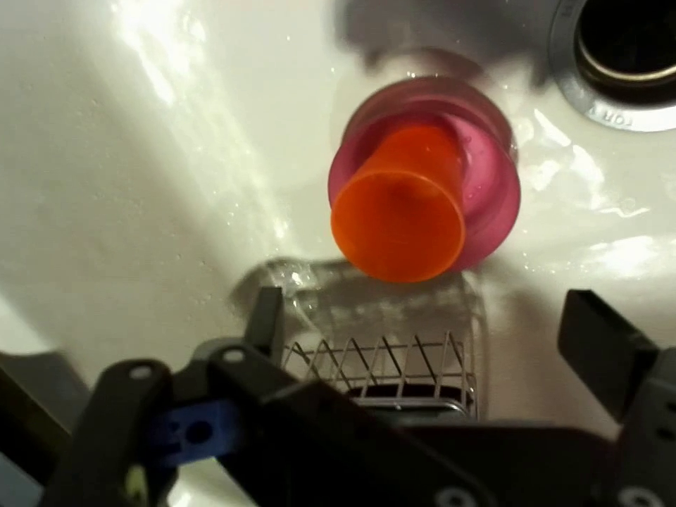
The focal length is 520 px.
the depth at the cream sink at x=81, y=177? 33.4 cm
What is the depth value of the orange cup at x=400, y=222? 30.0 cm
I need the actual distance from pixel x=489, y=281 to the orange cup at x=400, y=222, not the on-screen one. 13.2 cm
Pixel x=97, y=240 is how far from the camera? 34.0 cm
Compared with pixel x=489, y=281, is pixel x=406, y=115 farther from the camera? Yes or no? No
